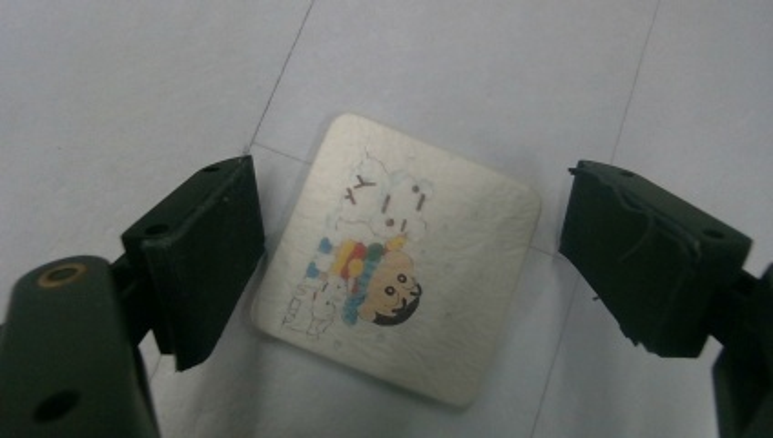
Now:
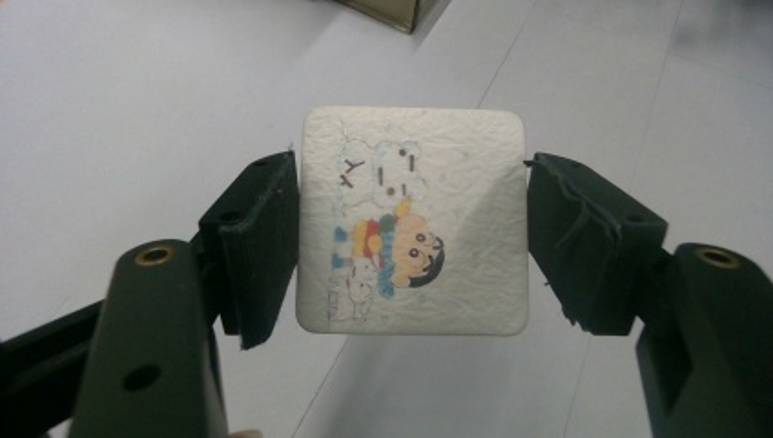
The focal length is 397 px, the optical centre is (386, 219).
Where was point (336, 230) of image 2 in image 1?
moved
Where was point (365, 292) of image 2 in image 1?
moved
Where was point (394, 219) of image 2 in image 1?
moved
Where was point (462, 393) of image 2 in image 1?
[484, 46]
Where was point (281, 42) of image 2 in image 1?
out of view
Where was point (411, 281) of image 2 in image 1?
moved
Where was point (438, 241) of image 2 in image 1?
moved
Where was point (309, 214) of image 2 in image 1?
moved
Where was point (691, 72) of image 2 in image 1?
out of view
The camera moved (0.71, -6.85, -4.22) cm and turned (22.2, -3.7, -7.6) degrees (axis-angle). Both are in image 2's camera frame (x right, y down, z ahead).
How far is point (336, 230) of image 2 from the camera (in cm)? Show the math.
Same point in image 1: it moved, so can't triangulate
Depth by eye: about 9.0 cm
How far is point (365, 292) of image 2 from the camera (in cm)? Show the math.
Same point in image 1: it moved, so can't triangulate
Depth by eye: about 8.9 cm
